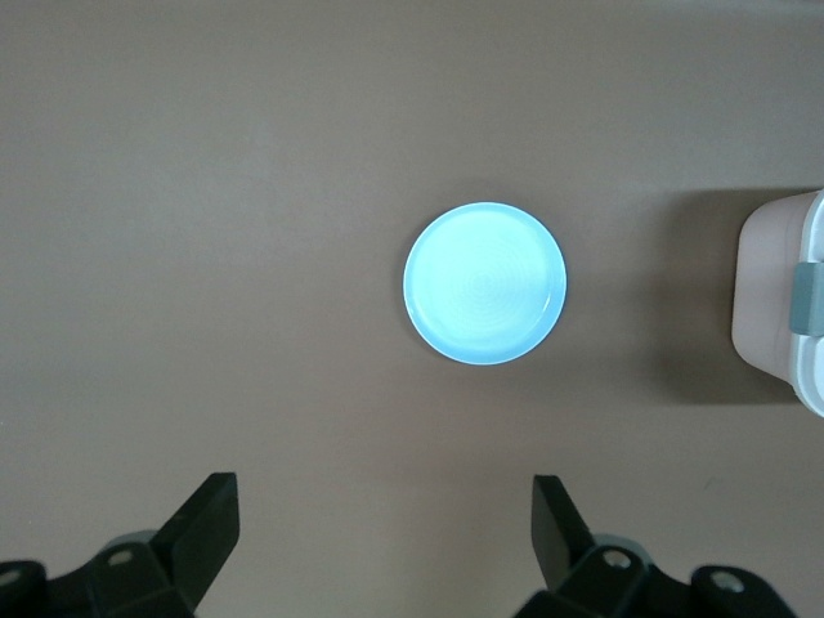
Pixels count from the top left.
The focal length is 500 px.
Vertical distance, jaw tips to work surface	43.3 cm
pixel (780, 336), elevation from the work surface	11.2 cm
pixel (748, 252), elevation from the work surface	3.5 cm
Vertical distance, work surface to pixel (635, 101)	0.0 cm
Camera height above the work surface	58.6 cm
